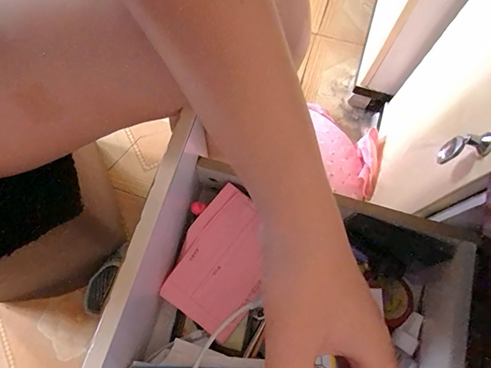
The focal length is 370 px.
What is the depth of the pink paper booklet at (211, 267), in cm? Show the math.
Edges: (252, 201), (173, 305)
True size ≈ 15.1 cm
Apparent size = √((252 - 173)² + (305 - 201)²) = 131 px
Distance from the camera = focal length · true size / apparent size = 370 · 15.1 / 131 = 42.6 cm
